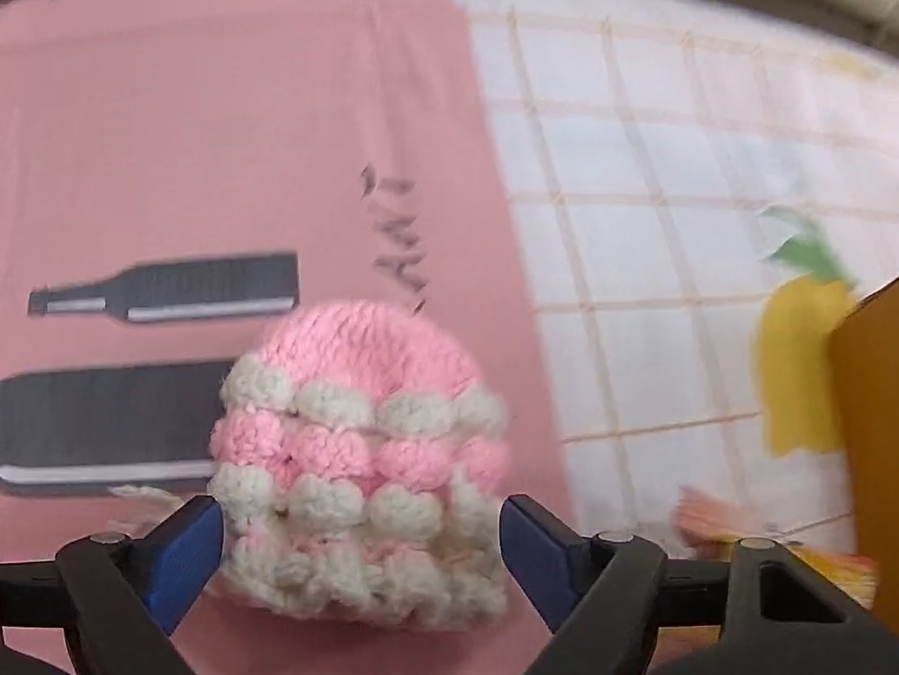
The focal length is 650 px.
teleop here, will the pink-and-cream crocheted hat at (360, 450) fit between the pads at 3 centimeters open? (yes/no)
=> no
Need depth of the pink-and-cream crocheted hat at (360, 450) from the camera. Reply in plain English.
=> Along the camera's viewing axis, the pink-and-cream crocheted hat at (360, 450) is 17.0 centimeters out.
